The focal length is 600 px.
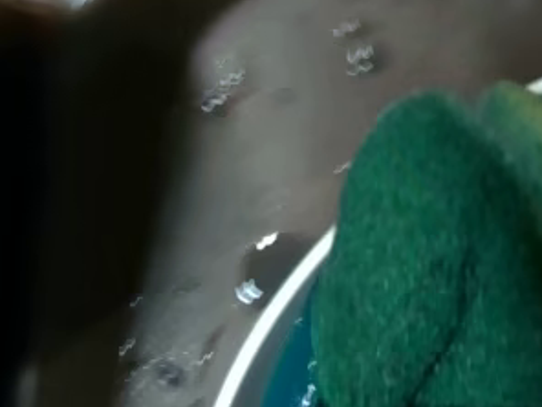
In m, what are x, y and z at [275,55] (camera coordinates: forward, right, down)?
(0.100, 0.001, -0.024)

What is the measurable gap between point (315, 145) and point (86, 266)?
4.7 cm

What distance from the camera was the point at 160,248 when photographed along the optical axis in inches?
4.38

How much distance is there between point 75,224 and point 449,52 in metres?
0.071

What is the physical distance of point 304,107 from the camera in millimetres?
101

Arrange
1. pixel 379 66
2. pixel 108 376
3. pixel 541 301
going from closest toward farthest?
pixel 541 301
pixel 379 66
pixel 108 376

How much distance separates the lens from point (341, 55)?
0.320ft

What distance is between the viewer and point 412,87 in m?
0.096

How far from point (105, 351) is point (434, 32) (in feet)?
0.272

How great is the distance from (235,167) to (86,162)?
2.6 cm

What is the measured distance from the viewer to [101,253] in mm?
113

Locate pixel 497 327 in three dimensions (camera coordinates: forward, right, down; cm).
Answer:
(7.0, 2.8, 1.5)

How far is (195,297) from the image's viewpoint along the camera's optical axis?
11.2 centimetres

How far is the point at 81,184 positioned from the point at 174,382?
40 mm

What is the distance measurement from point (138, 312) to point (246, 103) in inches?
1.72

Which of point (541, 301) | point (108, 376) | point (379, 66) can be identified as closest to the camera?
point (541, 301)

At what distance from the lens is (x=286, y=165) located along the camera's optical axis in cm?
10.3

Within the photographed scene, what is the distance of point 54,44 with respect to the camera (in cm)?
10.6

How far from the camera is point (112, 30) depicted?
10.3cm

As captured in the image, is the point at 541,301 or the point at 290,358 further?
the point at 290,358

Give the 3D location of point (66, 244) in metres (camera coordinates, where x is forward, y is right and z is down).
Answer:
(0.114, -0.036, 0.007)

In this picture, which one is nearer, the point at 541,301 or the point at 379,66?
the point at 541,301

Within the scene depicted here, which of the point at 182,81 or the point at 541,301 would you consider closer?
the point at 541,301
